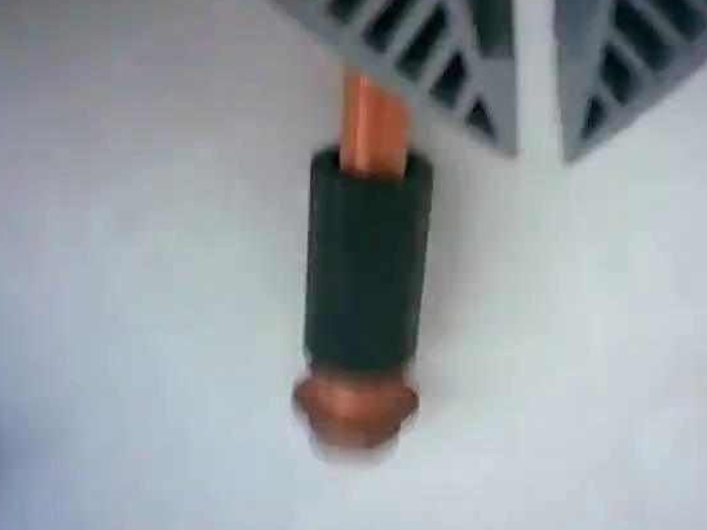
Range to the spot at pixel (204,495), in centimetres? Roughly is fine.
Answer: 15 cm
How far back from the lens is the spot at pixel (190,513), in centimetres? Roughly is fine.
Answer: 15 cm
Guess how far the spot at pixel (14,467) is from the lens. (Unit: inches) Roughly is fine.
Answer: 6 in
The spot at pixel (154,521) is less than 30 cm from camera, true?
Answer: Yes
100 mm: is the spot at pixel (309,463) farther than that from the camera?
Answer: Yes
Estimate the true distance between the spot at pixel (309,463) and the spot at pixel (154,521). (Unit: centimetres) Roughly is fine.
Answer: 4 cm
